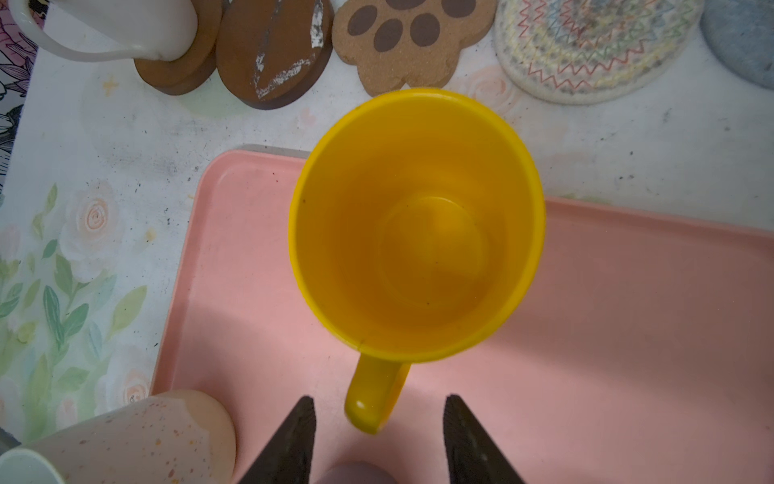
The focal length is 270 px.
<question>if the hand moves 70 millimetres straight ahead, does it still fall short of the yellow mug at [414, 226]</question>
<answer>Yes</answer>
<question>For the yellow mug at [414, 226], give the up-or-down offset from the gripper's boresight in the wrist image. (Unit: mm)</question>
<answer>24 millimetres up</answer>
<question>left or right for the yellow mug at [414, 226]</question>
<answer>Right</answer>
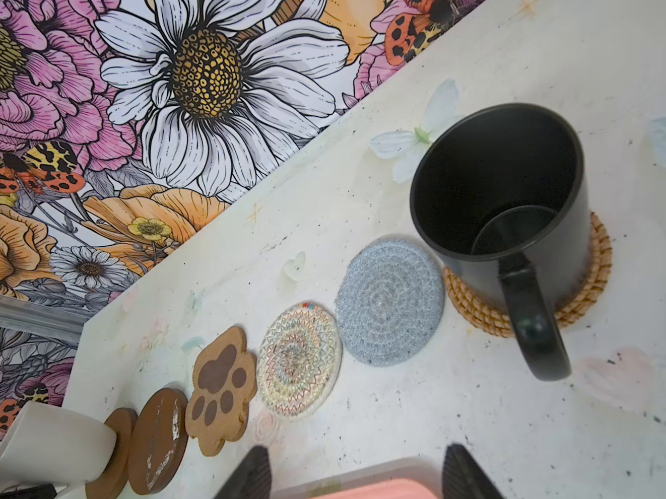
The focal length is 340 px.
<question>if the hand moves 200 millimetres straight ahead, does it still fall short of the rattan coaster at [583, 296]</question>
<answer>No</answer>
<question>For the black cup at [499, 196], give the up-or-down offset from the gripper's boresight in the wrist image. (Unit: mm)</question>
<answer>25 millimetres up</answer>
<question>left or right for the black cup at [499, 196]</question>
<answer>Right</answer>
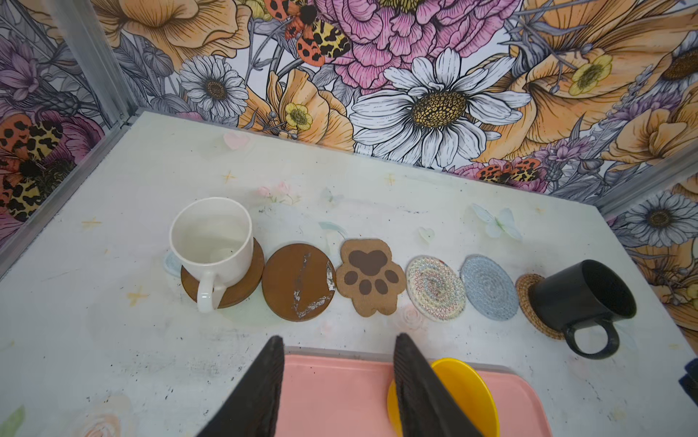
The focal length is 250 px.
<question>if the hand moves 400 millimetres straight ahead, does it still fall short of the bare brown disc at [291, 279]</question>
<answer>No</answer>
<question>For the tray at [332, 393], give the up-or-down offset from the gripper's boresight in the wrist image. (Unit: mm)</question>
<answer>235 millimetres down</answer>
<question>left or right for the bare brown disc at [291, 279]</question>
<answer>Left</answer>
